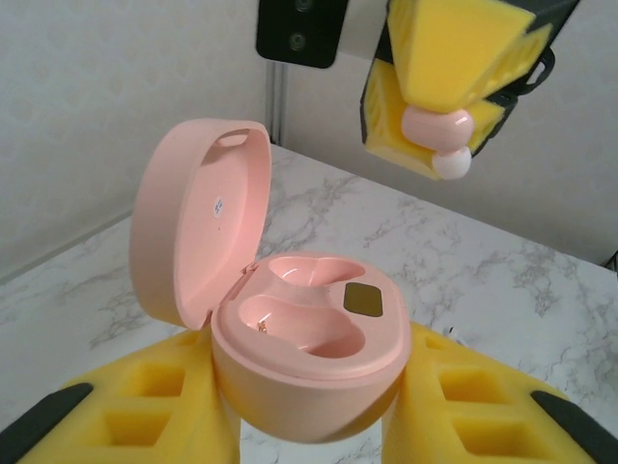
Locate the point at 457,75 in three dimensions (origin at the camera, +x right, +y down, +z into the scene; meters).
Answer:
(0.043, -0.044, 0.106)

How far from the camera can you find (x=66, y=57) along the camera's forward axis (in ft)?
1.500

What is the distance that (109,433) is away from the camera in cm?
5.7

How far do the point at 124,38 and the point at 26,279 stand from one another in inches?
13.63

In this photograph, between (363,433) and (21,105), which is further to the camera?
(21,105)

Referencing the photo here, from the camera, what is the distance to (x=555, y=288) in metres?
0.558

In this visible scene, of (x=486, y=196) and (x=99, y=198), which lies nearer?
(x=99, y=198)

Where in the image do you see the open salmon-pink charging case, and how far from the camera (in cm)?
(311, 361), 6.0 cm

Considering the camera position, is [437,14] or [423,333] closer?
[423,333]

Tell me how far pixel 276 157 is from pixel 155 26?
0.336m

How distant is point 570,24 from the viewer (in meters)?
0.540

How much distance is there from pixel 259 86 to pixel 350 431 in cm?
83.3

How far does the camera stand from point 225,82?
71.8 cm

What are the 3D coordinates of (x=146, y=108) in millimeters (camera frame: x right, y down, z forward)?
(-253, -192, 588)

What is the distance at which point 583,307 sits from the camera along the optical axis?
0.531m

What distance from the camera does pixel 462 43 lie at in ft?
0.347

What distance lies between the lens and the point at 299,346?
7.4cm

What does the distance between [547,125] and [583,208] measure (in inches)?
6.33
